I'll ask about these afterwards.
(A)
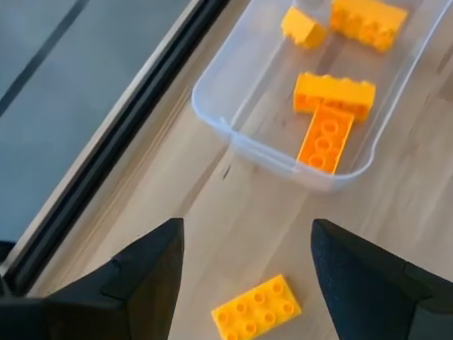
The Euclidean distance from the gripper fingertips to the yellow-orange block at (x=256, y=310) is 0.17 metres.
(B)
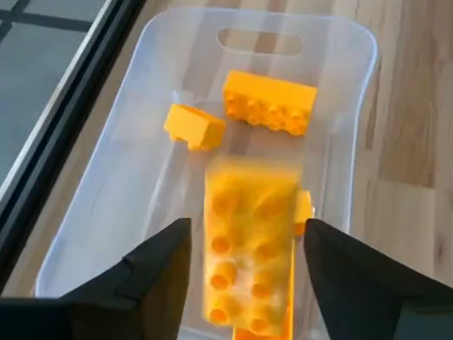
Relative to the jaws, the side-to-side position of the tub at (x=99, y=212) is 0.10 metres left.
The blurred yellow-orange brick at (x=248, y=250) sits 0.01 metres from the gripper's fingertips.
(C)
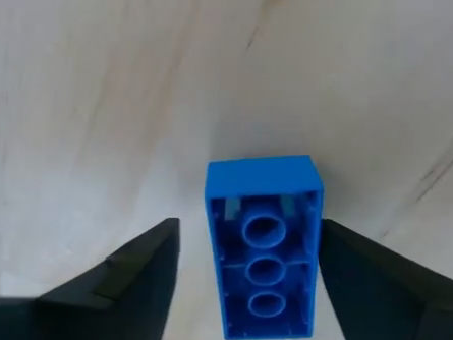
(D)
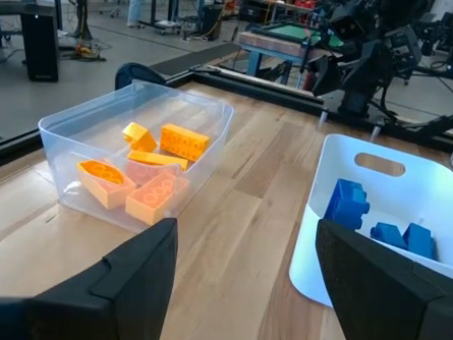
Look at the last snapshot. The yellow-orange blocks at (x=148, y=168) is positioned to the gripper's left.
